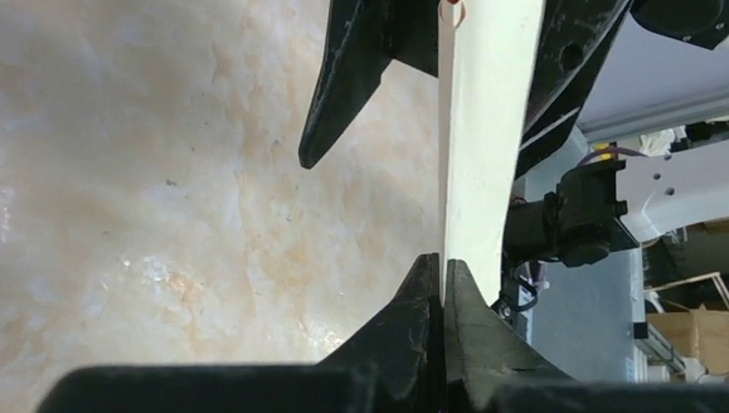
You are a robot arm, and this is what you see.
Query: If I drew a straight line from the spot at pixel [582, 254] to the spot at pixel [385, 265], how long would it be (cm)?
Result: Somewhere around 19.8 cm.
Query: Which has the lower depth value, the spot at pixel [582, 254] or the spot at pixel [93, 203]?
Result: The closer one is the spot at pixel [93, 203].
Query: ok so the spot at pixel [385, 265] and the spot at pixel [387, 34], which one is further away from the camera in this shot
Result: The spot at pixel [385, 265].
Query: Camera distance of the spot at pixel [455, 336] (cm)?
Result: It's roughly 8.9 cm from the lens.
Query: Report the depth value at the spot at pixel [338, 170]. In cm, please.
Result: The depth is 41.8 cm.
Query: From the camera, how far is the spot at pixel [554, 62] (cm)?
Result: Close to 18.6 cm.
